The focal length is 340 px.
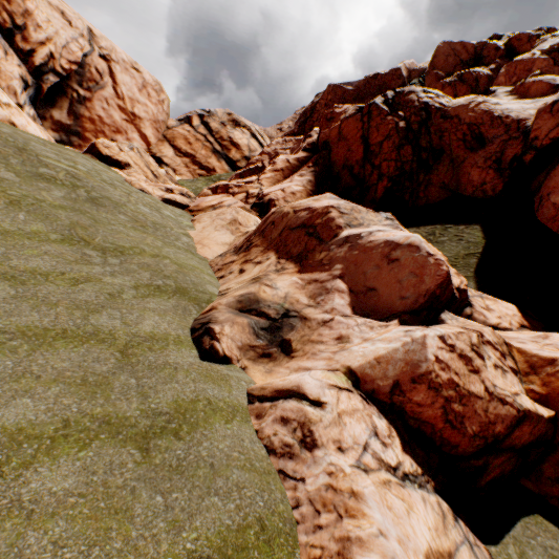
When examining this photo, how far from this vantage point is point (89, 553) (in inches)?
204

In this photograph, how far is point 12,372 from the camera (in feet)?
24.7

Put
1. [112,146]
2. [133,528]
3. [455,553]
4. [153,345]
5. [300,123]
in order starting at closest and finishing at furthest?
[133,528] → [455,553] → [153,345] → [112,146] → [300,123]

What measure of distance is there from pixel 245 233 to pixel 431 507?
1784 cm

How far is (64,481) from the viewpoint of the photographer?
5977 mm

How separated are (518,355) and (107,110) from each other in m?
50.1

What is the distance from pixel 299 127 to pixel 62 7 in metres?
39.4

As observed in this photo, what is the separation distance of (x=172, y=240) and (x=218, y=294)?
6.61m

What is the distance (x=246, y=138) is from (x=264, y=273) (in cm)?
4911

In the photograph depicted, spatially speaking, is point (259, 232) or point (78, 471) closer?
point (78, 471)

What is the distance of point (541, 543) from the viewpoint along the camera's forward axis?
9.07 metres

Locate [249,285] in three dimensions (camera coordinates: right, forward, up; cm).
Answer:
(-125, 1390, -27)

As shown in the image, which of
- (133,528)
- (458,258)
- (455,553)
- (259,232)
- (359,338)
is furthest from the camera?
(458,258)

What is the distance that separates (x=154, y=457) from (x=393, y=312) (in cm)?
862

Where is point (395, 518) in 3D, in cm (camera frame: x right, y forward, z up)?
(226, 641, -463)

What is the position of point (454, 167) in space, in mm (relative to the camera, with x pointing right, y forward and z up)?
(15922, 30438, 10171)

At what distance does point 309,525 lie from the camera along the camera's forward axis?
21.3 ft

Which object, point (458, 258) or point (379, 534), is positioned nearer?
point (379, 534)

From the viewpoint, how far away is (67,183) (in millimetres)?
18147

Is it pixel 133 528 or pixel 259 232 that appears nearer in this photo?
pixel 133 528

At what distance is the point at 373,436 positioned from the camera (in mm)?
8493

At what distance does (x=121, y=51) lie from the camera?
149ft

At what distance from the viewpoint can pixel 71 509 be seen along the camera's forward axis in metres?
5.64
